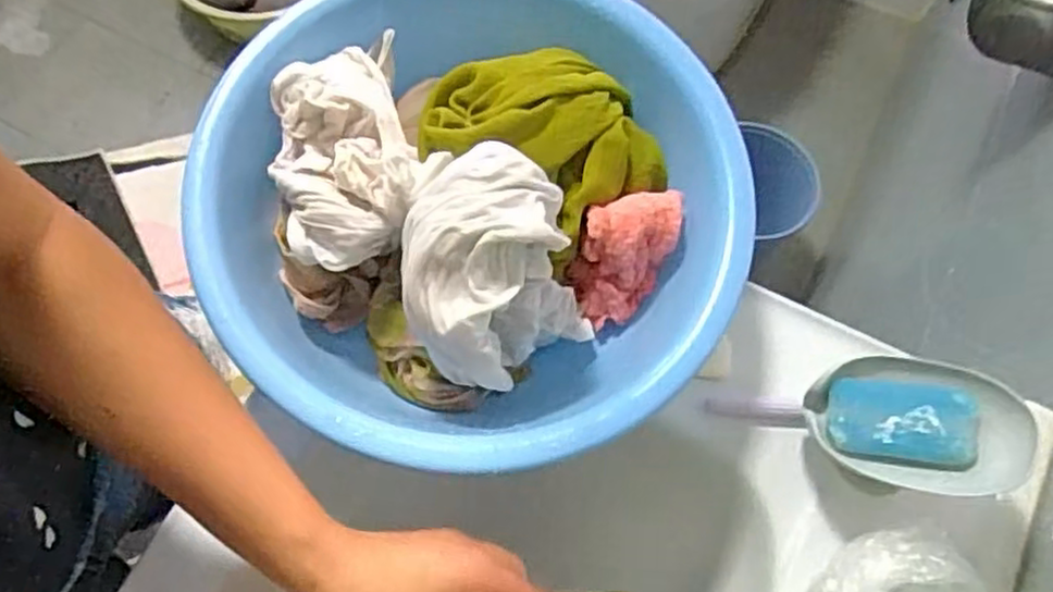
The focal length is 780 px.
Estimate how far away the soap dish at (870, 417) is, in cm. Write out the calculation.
Endpoints: (706, 400), (1034, 463)
Actual span: about 21.0 cm
Apparent span = sqrt((1034 - 706)^2 + (463 - 400)^2) = 334 px
Distance from the camera = focal length * actual span / apparent span = 780 * 21.0 / 334 = 49.0 cm
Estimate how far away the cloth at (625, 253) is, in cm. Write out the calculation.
Endpoints: (644, 192), (596, 333)
Actual span: about 10.0 cm
Apparent span = sqrt((644 - 596)^2 + (333 - 192)^2) = 149 px
Distance from the camera = focal length * actual span / apparent span = 780 * 10.0 / 149 = 52.3 cm
